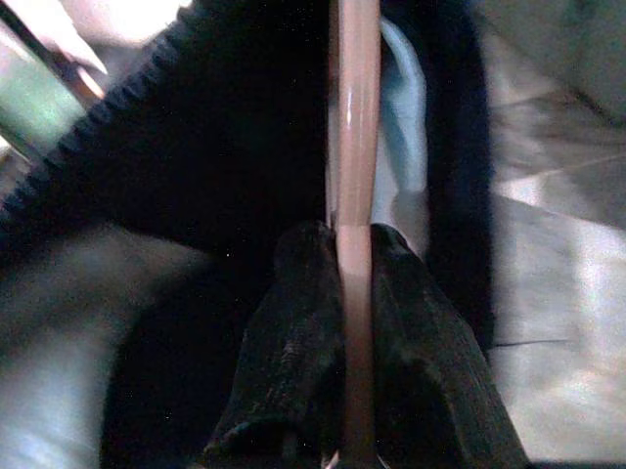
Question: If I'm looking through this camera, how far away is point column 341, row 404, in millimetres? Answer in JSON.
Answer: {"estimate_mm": 64}

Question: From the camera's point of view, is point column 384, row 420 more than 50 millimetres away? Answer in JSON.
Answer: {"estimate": true}

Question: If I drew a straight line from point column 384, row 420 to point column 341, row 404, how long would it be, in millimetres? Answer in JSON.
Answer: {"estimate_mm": 7}

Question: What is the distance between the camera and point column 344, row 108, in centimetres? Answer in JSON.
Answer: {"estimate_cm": 7.2}

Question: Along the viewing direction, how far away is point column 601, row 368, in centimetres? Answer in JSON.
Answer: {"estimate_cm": 71.0}

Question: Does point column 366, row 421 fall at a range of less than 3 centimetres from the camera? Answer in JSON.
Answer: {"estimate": false}

